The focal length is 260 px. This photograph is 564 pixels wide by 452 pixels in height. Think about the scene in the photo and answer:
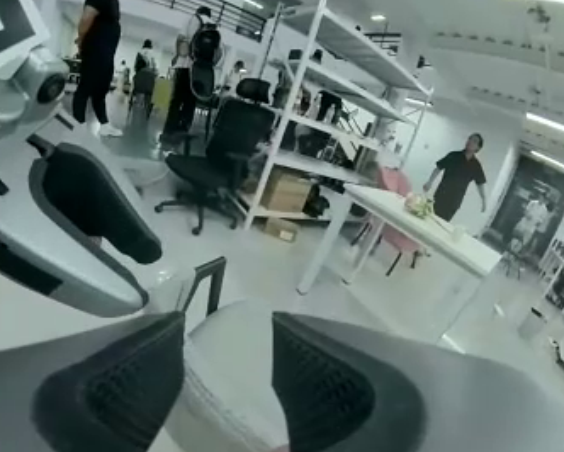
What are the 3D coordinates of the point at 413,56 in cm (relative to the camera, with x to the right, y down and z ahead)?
(191.6, -220.5, 298.0)

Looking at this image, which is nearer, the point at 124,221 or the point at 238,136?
the point at 124,221

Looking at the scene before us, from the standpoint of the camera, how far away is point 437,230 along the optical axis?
1.183 meters

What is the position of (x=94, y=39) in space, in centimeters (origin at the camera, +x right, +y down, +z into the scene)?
(-145.3, -148.7, 134.8)

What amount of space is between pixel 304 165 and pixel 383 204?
42.01 inches

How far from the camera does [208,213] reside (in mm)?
2174

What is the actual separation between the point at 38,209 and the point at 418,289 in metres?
2.818

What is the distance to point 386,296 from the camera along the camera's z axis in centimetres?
210.6

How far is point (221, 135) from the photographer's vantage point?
1.936 meters

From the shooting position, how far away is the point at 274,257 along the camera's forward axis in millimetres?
1983

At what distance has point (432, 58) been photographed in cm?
342.3

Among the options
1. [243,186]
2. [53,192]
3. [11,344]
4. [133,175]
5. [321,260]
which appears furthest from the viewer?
[243,186]

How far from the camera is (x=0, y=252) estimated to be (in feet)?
0.191

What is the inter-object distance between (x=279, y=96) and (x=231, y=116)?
48.0cm

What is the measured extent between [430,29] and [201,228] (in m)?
4.098

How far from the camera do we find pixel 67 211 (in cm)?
13.1

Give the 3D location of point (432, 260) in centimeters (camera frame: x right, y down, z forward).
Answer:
(195.6, 48.0, 325.2)

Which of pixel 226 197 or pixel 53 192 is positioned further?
pixel 226 197

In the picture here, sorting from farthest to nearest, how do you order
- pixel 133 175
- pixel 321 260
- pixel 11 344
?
1. pixel 133 175
2. pixel 321 260
3. pixel 11 344

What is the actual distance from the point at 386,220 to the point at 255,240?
1.105 metres

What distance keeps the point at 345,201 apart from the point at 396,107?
8.424 ft

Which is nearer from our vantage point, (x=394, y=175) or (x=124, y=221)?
(x=124, y=221)

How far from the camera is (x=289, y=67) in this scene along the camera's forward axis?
181.4cm
